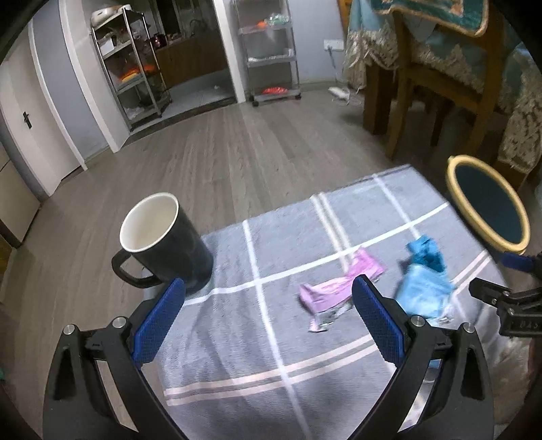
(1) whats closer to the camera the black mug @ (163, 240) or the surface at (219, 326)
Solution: black mug @ (163, 240)
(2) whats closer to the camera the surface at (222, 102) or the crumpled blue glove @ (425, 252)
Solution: crumpled blue glove @ (425, 252)
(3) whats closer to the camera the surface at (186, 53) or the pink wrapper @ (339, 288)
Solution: pink wrapper @ (339, 288)
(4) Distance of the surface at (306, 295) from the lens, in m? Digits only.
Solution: 0.222
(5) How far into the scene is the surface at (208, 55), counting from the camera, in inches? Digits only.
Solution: 89.9
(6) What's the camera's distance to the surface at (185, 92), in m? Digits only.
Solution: 2.119
